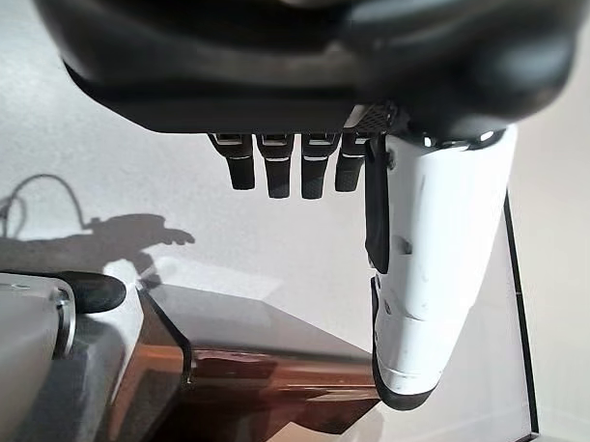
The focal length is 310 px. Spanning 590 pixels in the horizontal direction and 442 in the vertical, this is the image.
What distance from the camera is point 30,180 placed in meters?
0.51

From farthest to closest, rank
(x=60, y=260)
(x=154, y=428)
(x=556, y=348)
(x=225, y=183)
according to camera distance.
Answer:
1. (x=556, y=348)
2. (x=225, y=183)
3. (x=60, y=260)
4. (x=154, y=428)

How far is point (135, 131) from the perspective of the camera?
61.3cm

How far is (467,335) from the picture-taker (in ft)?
4.02

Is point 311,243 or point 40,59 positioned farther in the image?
point 311,243

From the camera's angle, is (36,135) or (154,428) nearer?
(154,428)

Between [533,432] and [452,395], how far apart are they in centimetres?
66.8

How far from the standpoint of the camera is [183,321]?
33.5 centimetres

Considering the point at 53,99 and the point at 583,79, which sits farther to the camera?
the point at 583,79

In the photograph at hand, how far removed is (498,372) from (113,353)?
146.5cm

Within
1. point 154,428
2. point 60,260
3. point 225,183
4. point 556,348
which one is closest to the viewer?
point 154,428

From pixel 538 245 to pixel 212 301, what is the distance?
159.2 centimetres

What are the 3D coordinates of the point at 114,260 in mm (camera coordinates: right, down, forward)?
(-320, 69, 556)

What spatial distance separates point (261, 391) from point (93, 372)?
390 mm

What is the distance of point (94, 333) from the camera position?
0.53m

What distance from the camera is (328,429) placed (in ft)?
1.25

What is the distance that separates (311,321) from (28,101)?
2.363ft

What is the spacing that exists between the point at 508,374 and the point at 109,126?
1728mm

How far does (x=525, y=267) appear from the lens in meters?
1.50

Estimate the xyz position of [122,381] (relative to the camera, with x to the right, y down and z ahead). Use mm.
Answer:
(-295, 274, 537)

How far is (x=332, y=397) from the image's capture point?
34.1 cm

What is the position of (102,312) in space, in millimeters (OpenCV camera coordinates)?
(-320, 152, 523)

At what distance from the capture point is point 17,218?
0.49 metres
